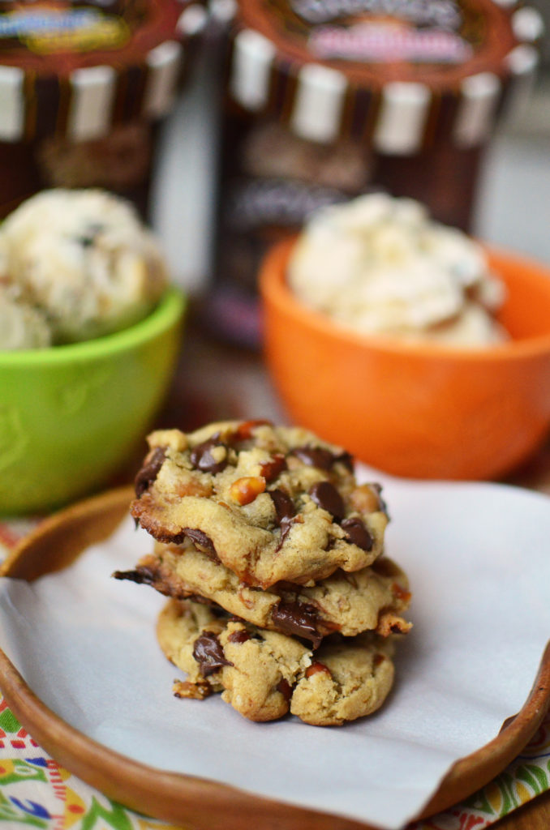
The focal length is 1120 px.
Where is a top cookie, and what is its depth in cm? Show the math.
Location: (261, 500)
Edge pixels: (139, 473), (383, 530)
Size in the image = √((383 − 139)² + (530 − 473)²) = 251 px
True size ≈ 6.5 cm
Distance from the camera = focal length × true size ÷ size in the image = 1120 × 6.5 ÷ 251 = 29.0 cm
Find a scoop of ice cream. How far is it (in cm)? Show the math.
Location: (396, 273)
Edge pixels: (299, 240), (496, 306)
Size in the image = √((496 − 299)² + (306 − 240)²) = 208 px
True size ≈ 7.8 cm
Distance from the camera = focal length × true size ÷ size in the image = 1120 × 7.8 ÷ 208 = 42.0 cm
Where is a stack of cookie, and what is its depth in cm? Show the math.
Location: (271, 571)
Edge pixels: (191, 434), (350, 720)
Size in the image = √((350 − 191)² + (720 − 434)²) = 327 px
True size ≈ 8.5 cm
Distance from the camera = focal length × true size ÷ size in the image = 1120 × 8.5 ÷ 327 = 29.1 cm
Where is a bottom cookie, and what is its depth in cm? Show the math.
Location: (275, 667)
Edge pixels: (159, 641), (388, 690)
Size in the image = √((388 − 159)² + (690 − 641)²) = 234 px
True size ≈ 6.1 cm
Distance from the camera = focal length × true size ÷ size in the image = 1120 × 6.1 ÷ 234 = 29.2 cm
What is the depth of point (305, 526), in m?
0.28
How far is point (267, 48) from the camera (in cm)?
43.2
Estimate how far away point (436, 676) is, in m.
0.31
